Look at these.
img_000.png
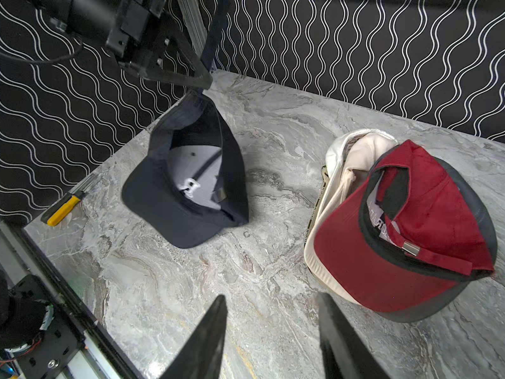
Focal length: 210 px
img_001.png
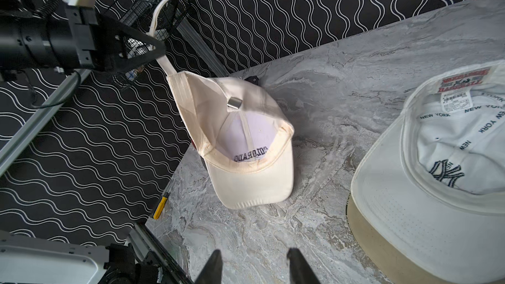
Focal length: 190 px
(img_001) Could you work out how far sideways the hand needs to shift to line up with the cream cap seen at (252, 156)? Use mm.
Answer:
Approximately 13 mm to the left.
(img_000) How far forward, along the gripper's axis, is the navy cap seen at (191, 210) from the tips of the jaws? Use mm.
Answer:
The navy cap seen at (191, 210) is 241 mm ahead.
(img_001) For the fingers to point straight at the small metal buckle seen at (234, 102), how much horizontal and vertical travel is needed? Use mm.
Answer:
I'd say 45 mm to the left and 14 mm up.
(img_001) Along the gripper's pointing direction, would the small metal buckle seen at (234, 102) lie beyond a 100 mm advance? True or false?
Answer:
True
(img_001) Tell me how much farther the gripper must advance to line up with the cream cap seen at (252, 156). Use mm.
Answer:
288 mm from the fingertips.
